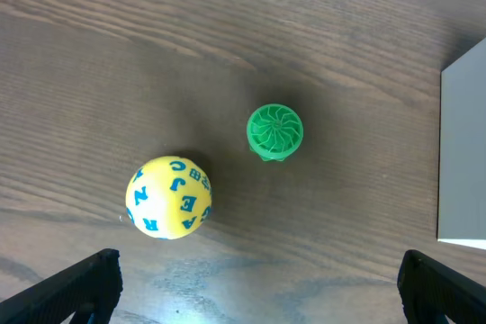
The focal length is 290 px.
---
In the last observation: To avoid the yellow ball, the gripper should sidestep right.
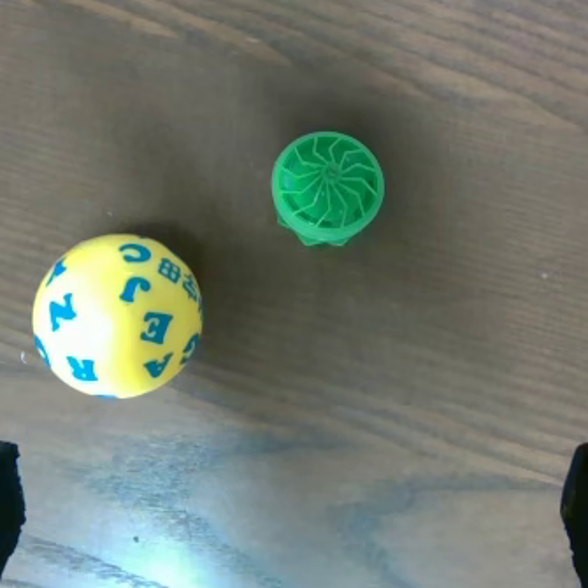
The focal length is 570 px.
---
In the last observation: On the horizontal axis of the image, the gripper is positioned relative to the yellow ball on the right.
